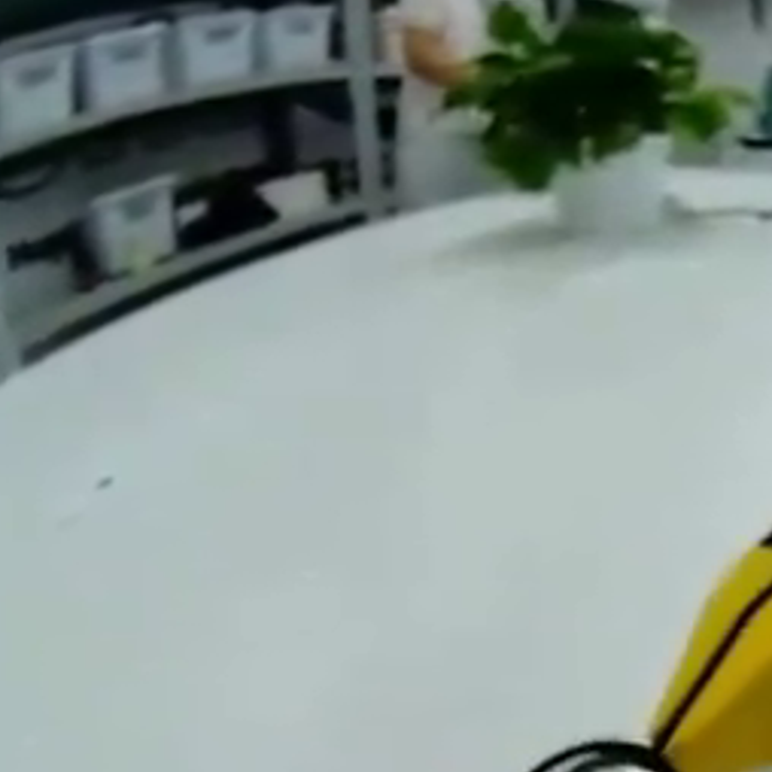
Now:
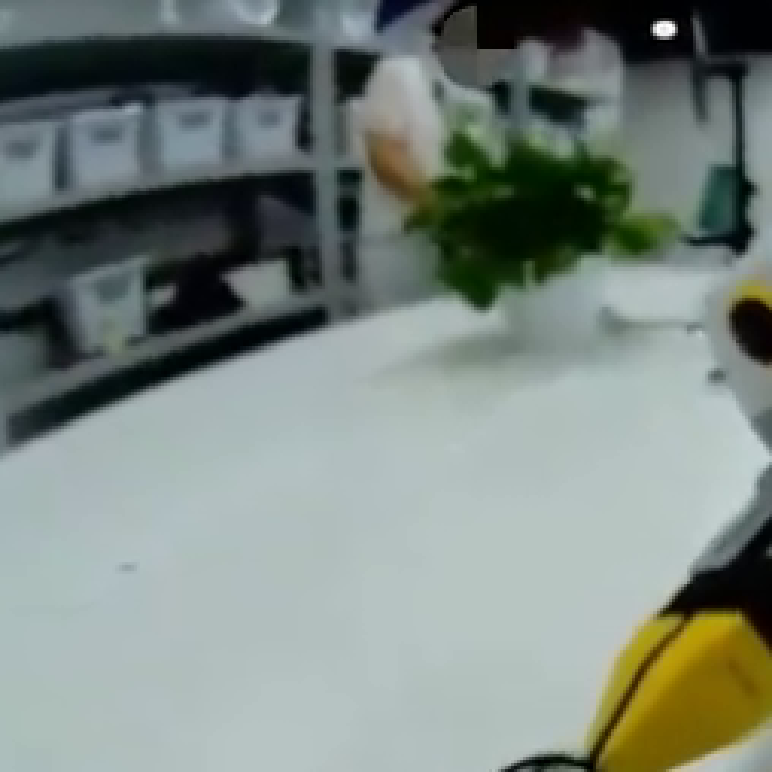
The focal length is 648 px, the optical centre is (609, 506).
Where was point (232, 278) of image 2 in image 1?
[266, 190]
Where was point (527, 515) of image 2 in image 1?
[594, 401]
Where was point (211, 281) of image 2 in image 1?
[243, 194]
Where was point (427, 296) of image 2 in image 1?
[472, 193]
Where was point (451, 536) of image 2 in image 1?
[497, 427]
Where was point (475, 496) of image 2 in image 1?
[528, 381]
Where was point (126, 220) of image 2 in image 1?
[151, 140]
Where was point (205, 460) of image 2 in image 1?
[214, 358]
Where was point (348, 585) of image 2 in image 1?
[362, 489]
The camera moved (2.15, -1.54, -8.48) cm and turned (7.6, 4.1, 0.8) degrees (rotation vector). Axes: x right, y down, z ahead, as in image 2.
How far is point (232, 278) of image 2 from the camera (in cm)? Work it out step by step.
Match in image 1: (266, 190)
Lens distortion: too large to triangulate
Depth by eye: about 209.6 cm
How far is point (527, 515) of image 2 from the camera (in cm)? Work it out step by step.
Match in image 1: (594, 401)
Lens distortion: small
Without the rotation = (594, 401) rotated by (-7.6, -4.1, -0.8) degrees = (547, 488)
Parallax in y = 488 - 515 = -27 px
Pixels from centre = 488 - 506 = -18 px
Depth = (focal length * move down - pixels from centre * move ahead) / parallax = (648 * (-1.54) - (-18) * (-8.48)) / (-27) = (-997.92 - 152.64) / (-27) = -1150.56 / (-27) = 42.6 cm
